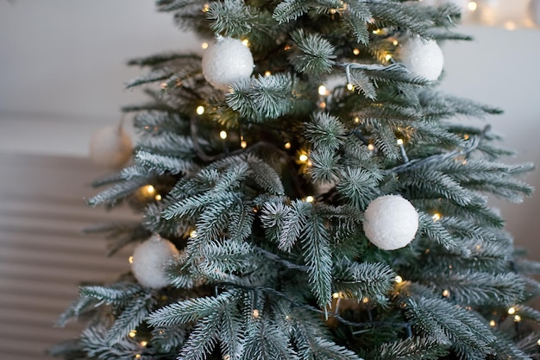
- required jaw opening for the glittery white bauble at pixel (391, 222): 3 inches
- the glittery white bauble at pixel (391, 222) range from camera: 43 inches
